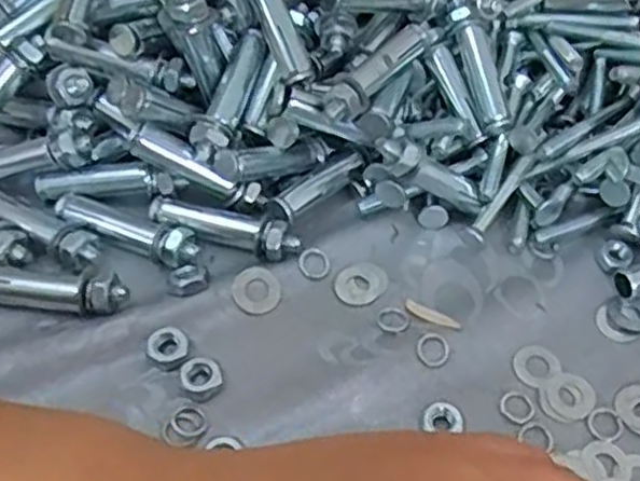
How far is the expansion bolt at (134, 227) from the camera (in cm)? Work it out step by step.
Edges: (54, 206), (198, 255)
Real size ≈ 5.5 cm
Size in pixels = √((198 − 54)² + (255 − 206)²) = 152 px
Focal length ≈ 760 px
Depth = focal length × real size ÷ size in pixels = 760 × 5.5 ÷ 152 = 27.5 cm
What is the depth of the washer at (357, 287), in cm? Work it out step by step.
Edges: (333, 284), (388, 284)
Real size ≈ 2.0 cm
Size in pixels = 388 − 333 = 55 px
Depth = focal length × real size ÷ size in pixels = 760 × 2.0 ÷ 55 = 27.6 cm
